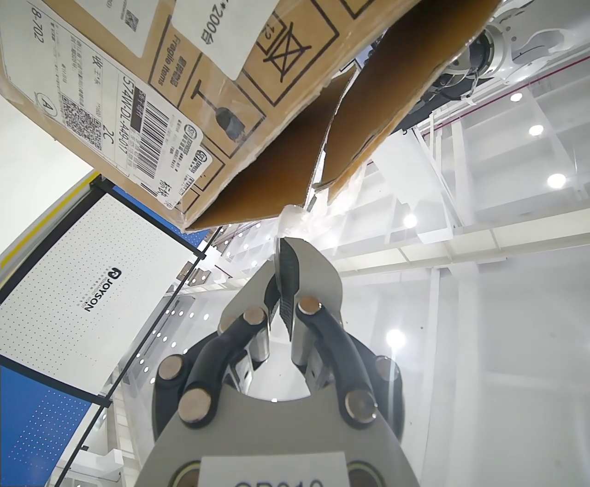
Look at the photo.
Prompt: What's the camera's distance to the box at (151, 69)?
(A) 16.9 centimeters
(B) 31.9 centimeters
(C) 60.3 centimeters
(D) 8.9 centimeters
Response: (D) 8.9 centimeters

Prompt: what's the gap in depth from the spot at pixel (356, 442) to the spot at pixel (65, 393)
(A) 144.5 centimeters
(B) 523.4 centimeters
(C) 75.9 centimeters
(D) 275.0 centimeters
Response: (A) 144.5 centimeters

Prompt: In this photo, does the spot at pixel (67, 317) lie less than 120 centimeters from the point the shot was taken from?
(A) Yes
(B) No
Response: (B) No

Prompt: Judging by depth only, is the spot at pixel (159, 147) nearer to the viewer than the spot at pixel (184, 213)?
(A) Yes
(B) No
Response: (A) Yes

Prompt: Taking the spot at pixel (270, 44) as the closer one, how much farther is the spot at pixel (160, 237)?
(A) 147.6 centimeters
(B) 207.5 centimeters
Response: (B) 207.5 centimeters

